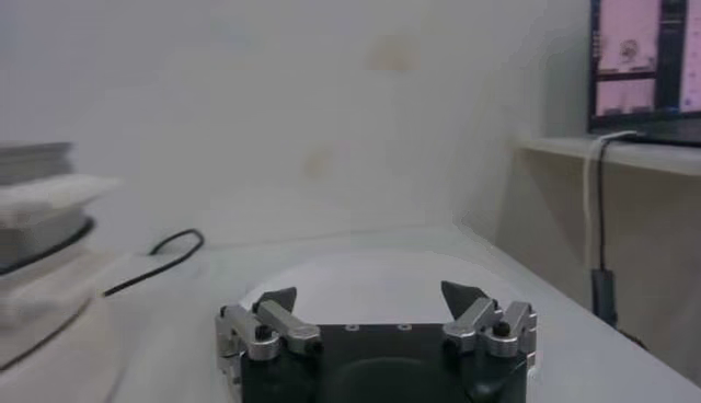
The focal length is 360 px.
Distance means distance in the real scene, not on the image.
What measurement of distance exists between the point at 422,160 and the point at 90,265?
554 mm

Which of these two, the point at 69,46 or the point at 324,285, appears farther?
the point at 69,46

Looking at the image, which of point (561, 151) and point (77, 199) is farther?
point (561, 151)

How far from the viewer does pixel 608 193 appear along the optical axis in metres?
0.731

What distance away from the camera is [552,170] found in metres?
0.730

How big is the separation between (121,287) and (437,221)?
1.781 feet

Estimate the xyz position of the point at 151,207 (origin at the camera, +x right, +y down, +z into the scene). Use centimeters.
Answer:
(-36.3, -0.1, 64.5)

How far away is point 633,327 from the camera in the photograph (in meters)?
0.812

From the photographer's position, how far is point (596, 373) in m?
0.306

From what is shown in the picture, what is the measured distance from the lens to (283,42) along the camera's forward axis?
61.2 centimetres

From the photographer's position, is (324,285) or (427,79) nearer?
(324,285)

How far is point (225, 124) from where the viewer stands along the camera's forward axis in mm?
629

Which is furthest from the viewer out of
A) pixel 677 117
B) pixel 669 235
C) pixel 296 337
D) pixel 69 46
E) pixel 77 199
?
pixel 669 235

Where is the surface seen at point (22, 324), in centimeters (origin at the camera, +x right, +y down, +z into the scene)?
(-21.4, 7.5, 23.1)

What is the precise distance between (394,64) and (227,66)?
0.291 meters

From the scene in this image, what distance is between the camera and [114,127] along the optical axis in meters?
0.611

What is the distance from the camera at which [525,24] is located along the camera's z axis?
659mm

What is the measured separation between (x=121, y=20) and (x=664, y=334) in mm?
1267

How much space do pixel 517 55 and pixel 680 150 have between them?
1.074 feet

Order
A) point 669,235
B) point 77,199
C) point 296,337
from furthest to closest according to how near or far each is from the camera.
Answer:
point 669,235 → point 77,199 → point 296,337

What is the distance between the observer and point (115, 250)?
2.145 feet

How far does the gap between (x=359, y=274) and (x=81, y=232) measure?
1.053 ft

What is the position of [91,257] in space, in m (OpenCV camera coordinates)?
(-0.202, 0.038, 0.276)
